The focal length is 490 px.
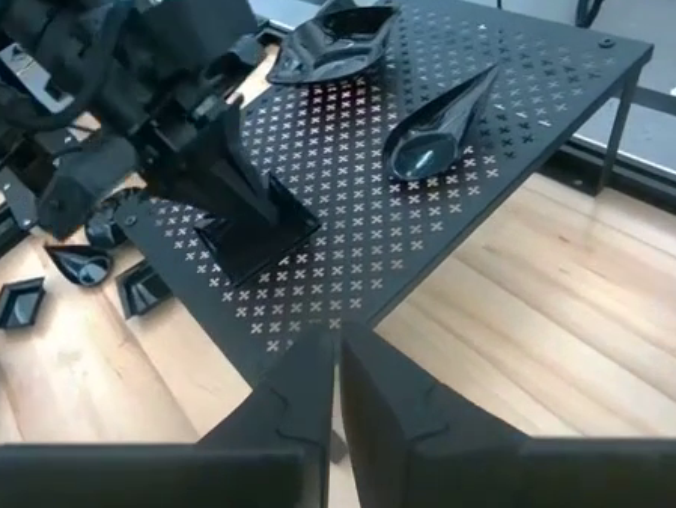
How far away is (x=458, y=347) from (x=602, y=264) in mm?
128

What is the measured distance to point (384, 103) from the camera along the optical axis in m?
0.357

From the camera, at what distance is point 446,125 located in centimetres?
31.1

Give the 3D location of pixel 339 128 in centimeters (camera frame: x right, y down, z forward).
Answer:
(0.0, -8.9, 35.3)

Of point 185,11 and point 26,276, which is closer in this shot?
point 185,11

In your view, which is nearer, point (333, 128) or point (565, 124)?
point (565, 124)

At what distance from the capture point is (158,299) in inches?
18.62

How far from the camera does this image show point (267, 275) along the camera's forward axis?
29.5 cm

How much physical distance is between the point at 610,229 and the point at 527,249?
2.51 inches

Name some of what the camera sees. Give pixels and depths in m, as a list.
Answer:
- teardrop plate (437, 127): 0.314 m
- rounded-leaf plate (338, 38): 0.374 m

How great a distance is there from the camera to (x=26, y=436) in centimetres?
42.7

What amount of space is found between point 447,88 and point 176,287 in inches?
9.03

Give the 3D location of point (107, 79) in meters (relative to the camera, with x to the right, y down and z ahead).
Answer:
(-0.118, -0.089, 0.239)

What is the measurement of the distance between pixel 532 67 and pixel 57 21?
0.289 m

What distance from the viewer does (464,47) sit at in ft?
1.214

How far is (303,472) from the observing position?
35mm

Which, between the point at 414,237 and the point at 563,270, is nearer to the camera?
the point at 414,237

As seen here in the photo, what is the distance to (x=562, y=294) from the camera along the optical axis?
388mm
